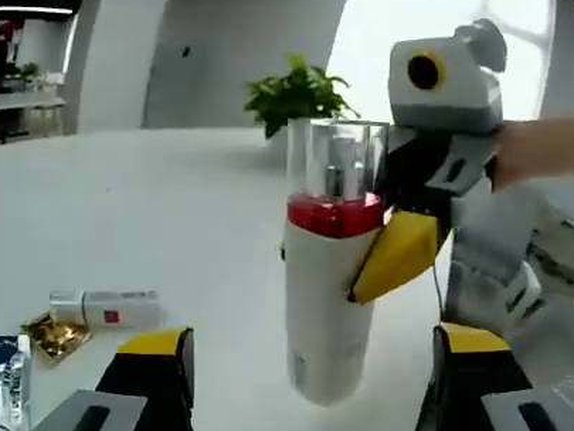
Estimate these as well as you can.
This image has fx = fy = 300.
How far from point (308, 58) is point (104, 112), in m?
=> 1.87 m
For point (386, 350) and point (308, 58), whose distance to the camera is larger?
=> point (308, 58)
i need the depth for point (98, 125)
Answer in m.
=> 2.23 m
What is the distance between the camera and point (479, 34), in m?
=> 0.13 m
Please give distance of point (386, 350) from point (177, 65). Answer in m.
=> 3.35 m
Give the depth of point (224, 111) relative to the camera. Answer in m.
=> 2.71 m
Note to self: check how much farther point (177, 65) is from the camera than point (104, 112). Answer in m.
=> 0.61 m
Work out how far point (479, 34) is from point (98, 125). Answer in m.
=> 2.87 m
